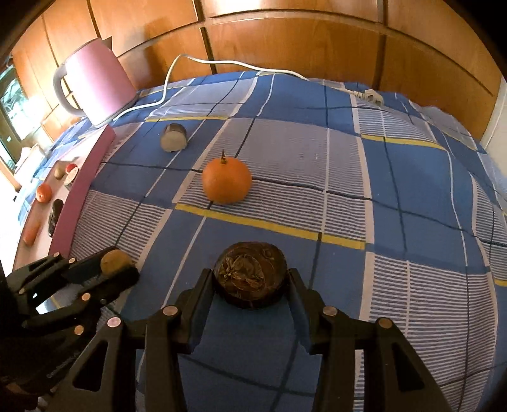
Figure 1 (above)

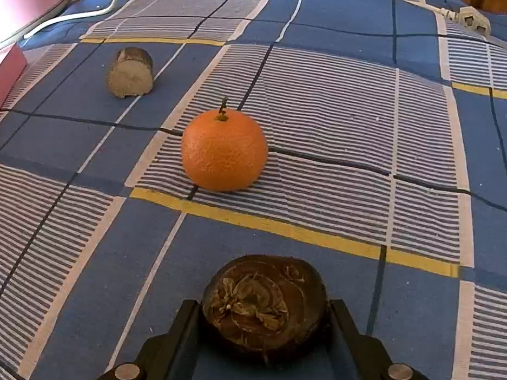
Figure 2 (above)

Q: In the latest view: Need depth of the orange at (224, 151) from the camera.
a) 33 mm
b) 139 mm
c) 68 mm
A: b
